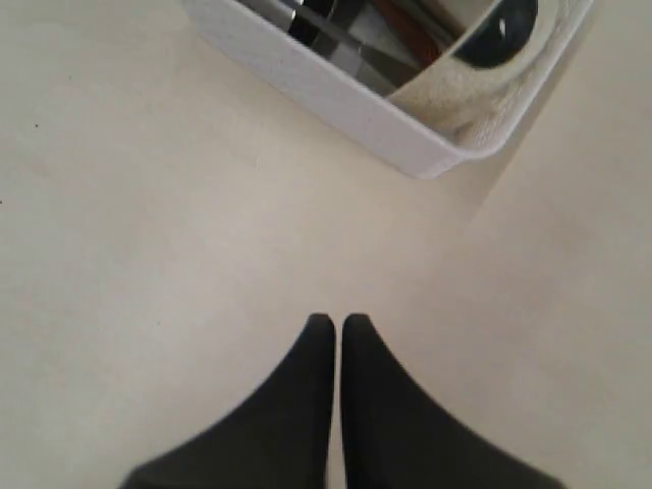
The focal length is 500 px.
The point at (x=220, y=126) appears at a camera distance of thirty-three centimetres.
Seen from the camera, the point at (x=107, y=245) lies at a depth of thirty-one centimetres.
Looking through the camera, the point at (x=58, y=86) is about thirty-three centimetres away.
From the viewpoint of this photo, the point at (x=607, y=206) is thirty-three centimetres away.
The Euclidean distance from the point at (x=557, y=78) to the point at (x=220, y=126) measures twenty-three centimetres.
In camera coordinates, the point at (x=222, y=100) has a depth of thirty-three centimetres.
